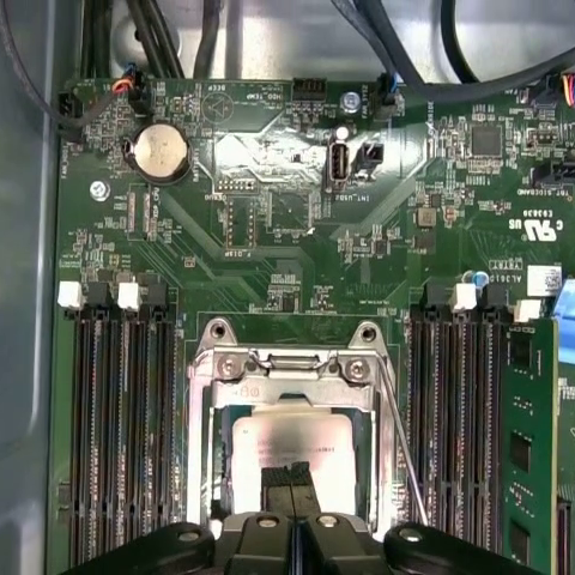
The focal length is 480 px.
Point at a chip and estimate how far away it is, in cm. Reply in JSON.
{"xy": [484, 137], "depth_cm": 17.9}
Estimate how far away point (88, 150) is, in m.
0.181
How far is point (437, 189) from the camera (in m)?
0.179
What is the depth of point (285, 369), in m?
0.171
